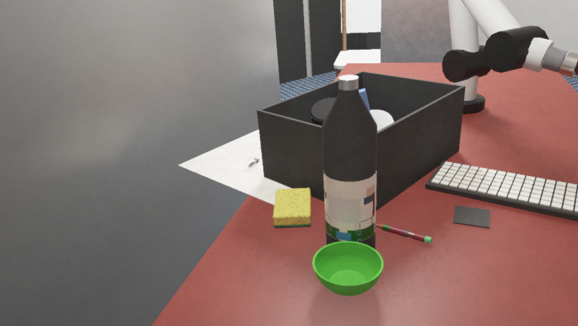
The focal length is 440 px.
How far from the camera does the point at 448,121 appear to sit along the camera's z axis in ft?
3.42

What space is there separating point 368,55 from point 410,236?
7.255 feet

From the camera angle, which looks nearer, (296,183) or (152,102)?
(296,183)

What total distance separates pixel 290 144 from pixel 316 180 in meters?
0.10

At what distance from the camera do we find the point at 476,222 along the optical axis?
0.84 metres

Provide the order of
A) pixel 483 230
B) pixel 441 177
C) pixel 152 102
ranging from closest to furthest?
1. pixel 483 230
2. pixel 441 177
3. pixel 152 102

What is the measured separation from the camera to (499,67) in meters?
1.08

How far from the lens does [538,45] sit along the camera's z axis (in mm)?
1034

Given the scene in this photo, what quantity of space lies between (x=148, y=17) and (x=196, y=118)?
37.7 cm

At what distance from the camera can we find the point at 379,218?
883 mm

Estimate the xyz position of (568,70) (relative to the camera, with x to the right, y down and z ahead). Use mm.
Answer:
(635, -209, 1013)

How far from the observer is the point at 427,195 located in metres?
0.95

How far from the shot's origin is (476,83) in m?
1.36

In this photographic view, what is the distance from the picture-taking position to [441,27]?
2.28m

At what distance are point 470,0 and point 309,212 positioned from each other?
77.4 cm

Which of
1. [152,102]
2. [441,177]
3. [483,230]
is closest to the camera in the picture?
[483,230]

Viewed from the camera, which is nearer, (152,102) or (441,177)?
(441,177)

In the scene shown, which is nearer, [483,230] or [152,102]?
[483,230]

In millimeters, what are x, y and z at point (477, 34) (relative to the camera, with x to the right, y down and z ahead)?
(561, -381, 1323)

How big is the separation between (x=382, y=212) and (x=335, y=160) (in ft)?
0.84

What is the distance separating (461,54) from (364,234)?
31.69 inches

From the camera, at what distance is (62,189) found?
3.045 feet

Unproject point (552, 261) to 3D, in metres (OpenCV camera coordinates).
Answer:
(0.433, 0.161, 0.733)
